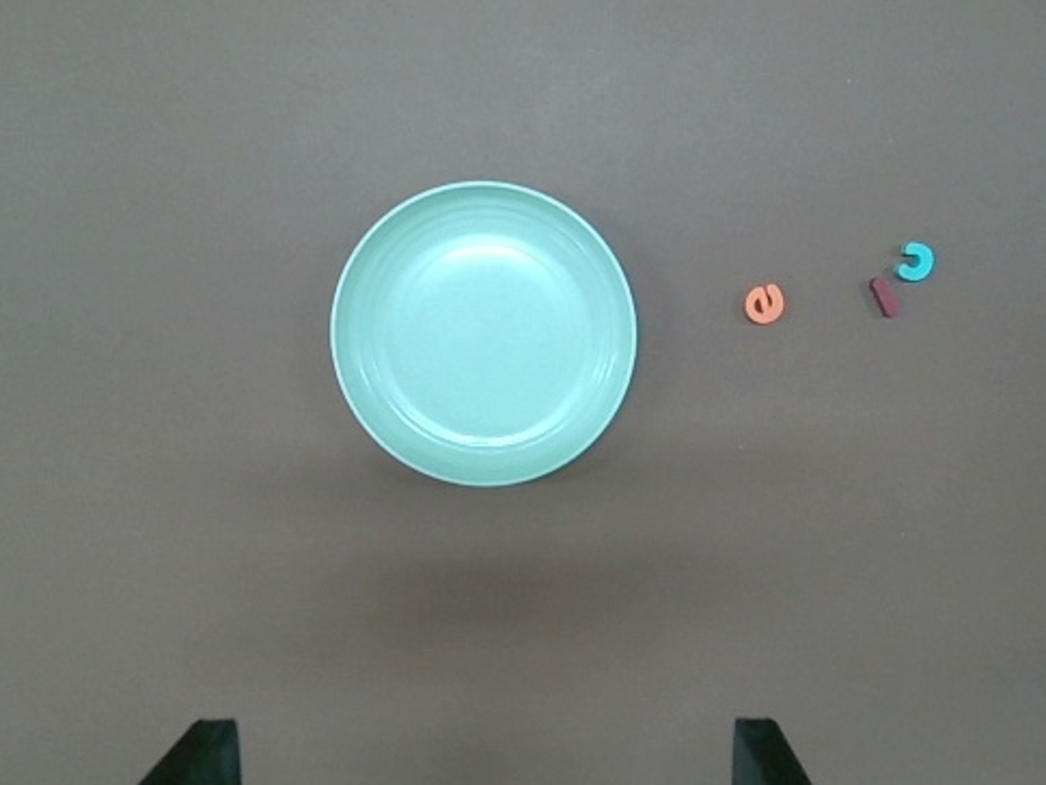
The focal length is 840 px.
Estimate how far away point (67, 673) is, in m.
0.61
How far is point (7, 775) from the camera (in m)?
0.62
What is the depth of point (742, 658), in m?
0.61
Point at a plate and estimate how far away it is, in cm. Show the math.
Position in the image: (484, 309)
Edges: (331, 333), (635, 333)
Apparent size = 635 − 331 = 304 px
True size ≈ 19.7 cm
Distance = focal length × true size / apparent size = 840 × 19.7 / 304 = 54.4 cm
